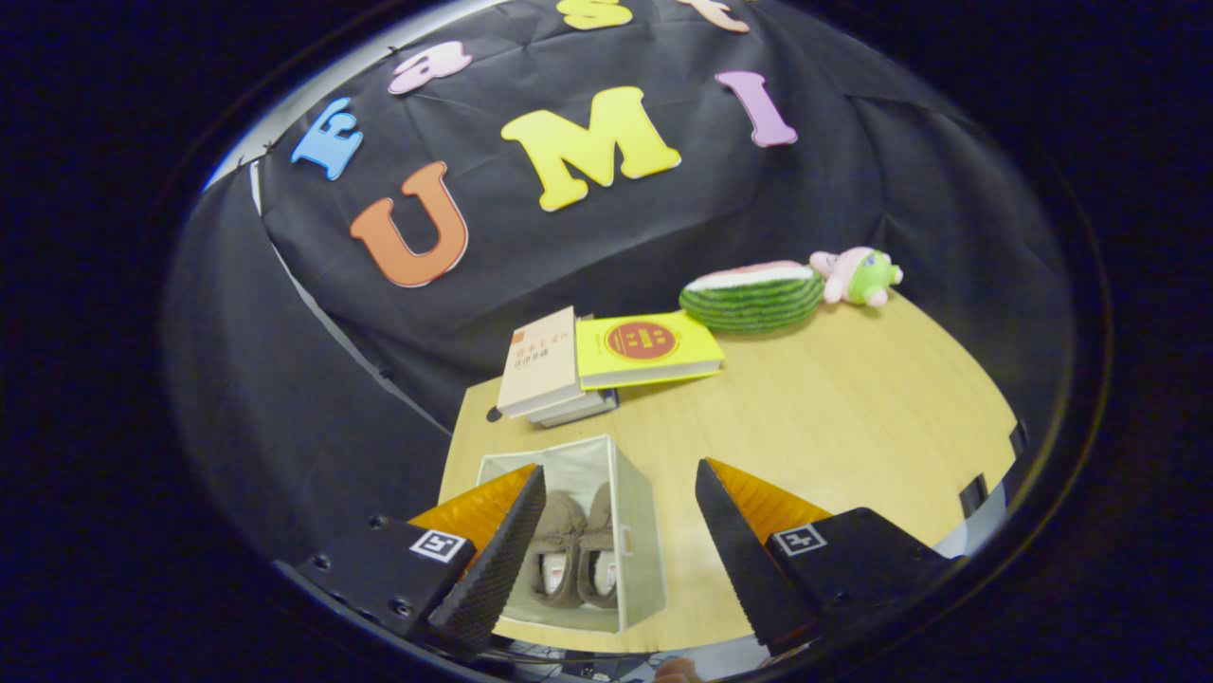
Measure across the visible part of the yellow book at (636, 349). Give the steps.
True size ≈ 27.1 cm
Edge pixels: (576, 355), (716, 342)
Size in the image = sqrt((716 - 576)^2 + (355 - 342)^2) = 141 px
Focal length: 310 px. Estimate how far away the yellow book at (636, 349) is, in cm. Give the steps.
Depth = focal length * true size / size in the image = 310 * 27.1 / 141 = 59.6 cm
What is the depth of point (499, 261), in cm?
74.0
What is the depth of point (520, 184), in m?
0.630
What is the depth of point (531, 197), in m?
0.655
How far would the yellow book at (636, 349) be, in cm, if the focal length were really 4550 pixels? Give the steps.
Depth = focal length * true size / size in the image = 4550 * 27.1 / 141 = 874.5 cm
